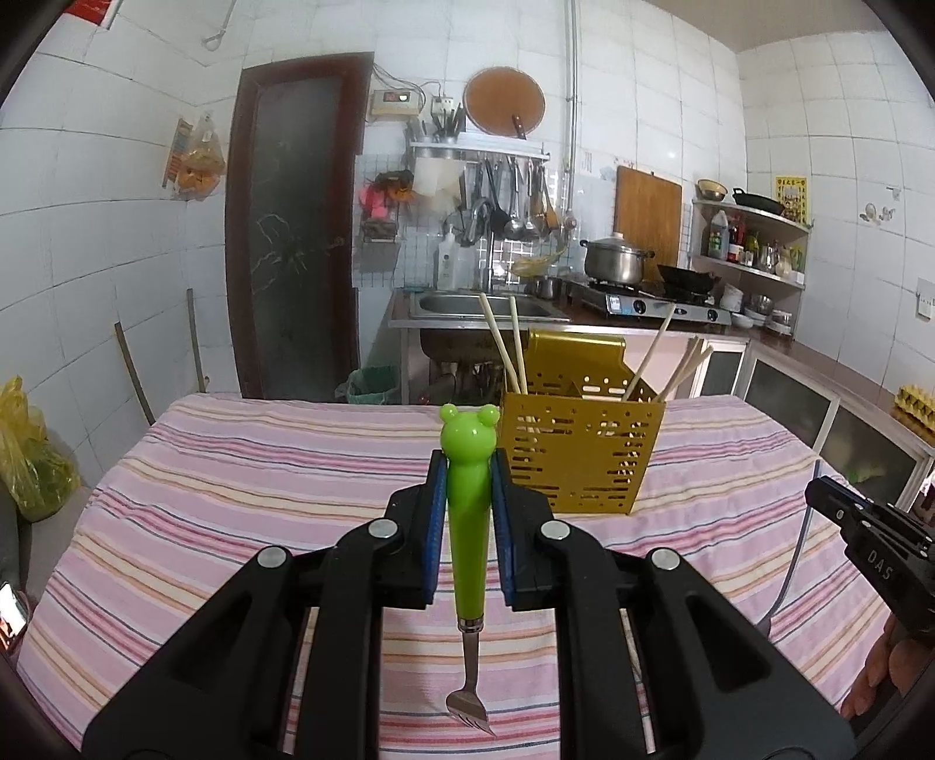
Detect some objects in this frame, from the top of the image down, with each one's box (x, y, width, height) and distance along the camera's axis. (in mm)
1. wooden cutting board: [463, 67, 83, 70]; 1266 mm
2. wooden cutting board: [613, 167, 69, 114]; 1565 mm
3. white soap bottle: [435, 229, 24, 62]; 1474 mm
4. silver cooking pot: [580, 232, 75, 53]; 1251 mm
5. black wok: [657, 265, 64, 30]; 1328 mm
6. gas stove: [570, 281, 161, 45]; 1227 mm
7. metal sink: [412, 291, 156, 31]; 1259 mm
8. gold perforated basket: [499, 333, 166, 181]; 313 mm
9. green trash bin: [335, 366, 65, 39]; 1524 mm

